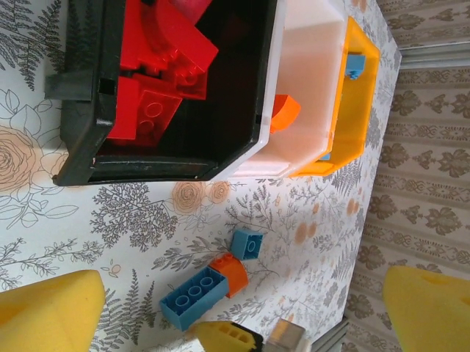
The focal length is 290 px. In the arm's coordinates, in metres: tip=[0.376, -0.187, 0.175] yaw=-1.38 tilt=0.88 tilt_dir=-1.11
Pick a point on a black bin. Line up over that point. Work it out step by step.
Black bin: at (84, 139)
Where the gripper would land: (66, 193)
Gap right in the image ≈ -0.009 m, ignoring height (the point only appears right of the landing spot because of the viewpoint)
Gap up in the image ≈ 0.042 m
Image right, in the arm's axes = (cos(yaw), sin(yaw)) = (cos(-1.38), sin(-1.38)) = (0.190, -0.982)
Image up, in the arm's axes = (-sin(yaw), cos(yaw)) = (0.982, 0.190)
Move = gap right * image right + gap up * image up = -0.009 * (0.190, -0.982) + 0.042 * (0.982, 0.190) = (0.040, 0.017) m
Goal = tip + move = (0.376, -0.187) + (0.040, 0.017) = (0.416, -0.170) m
Length of the move = sqrt(0.040^2 + 0.017^2) = 0.043 m
Already lined up (within 0.02 m)? 0.043 >= 0.02, so no
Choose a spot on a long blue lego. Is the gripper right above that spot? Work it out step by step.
Long blue lego: at (193, 297)
Where the gripper would land: (66, 193)
Gap right in the image ≈ 0.089 m
Gap up in the image ≈ -0.124 m
Image right, in the arm's axes = (cos(yaw), sin(yaw)) = (cos(-1.38), sin(-1.38)) = (0.190, -0.982)
Image up, in the arm's axes = (-sin(yaw), cos(yaw)) = (0.982, 0.190)
Move = gap right * image right + gap up * image up = 0.089 * (0.190, -0.982) + (-0.124) * (0.982, 0.190) = (-0.105, -0.111) m
Goal = tip + move = (0.376, -0.187) + (-0.105, -0.111) = (0.271, -0.298) m
Length of the move = sqrt((-0.105)^2 + (-0.111)^2) = 0.153 m
Lined up (within 0.02 m)? 0.153 >= 0.02, so no
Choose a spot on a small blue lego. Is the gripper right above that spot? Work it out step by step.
Small blue lego: at (247, 244)
Where the gripper would land: (66, 193)
Gap right in the image ≈ 0.171 m
Gap up in the image ≈ -0.100 m
Image right, in the arm's axes = (cos(yaw), sin(yaw)) = (cos(-1.38), sin(-1.38)) = (0.190, -0.982)
Image up, in the arm's axes = (-sin(yaw), cos(yaw)) = (0.982, 0.190)
Move = gap right * image right + gap up * image up = 0.171 * (0.190, -0.982) + (-0.100) * (0.982, 0.190) = (-0.066, -0.187) m
Goal = tip + move = (0.376, -0.187) + (-0.066, -0.187) = (0.310, -0.374) m
Length of the move = sqrt((-0.066)^2 + (-0.187)^2) = 0.198 m
Lined up (within 0.02 m)? 0.198 >= 0.02, so no
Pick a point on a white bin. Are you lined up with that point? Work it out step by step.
White bin: at (308, 88)
Where the gripper would land: (66, 193)
Gap right in the image ≈ 0.233 m
Gap up in the image ≈ 0.074 m
Image right, in the arm's axes = (cos(yaw), sin(yaw)) = (cos(-1.38), sin(-1.38)) = (0.190, -0.982)
Image up, in the arm's axes = (-sin(yaw), cos(yaw)) = (0.982, 0.190)
Move = gap right * image right + gap up * image up = 0.233 * (0.190, -0.982) + 0.074 * (0.982, 0.190) = (0.117, -0.215) m
Goal = tip + move = (0.376, -0.187) + (0.117, -0.215) = (0.493, -0.402) m
Length of the move = sqrt(0.117^2 + (-0.215)^2) = 0.245 m
Lined up (within 0.02 m)? 0.245 >= 0.02, so no
